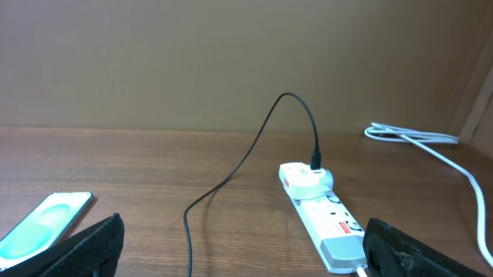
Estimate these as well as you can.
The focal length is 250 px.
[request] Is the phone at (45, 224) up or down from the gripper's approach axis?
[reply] down
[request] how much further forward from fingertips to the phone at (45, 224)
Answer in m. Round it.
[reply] 0.18 m
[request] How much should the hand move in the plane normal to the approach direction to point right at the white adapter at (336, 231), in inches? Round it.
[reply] 4 in right, 6 in down
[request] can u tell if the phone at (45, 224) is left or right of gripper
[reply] left
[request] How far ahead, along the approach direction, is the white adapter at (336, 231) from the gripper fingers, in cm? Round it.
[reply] 16 cm
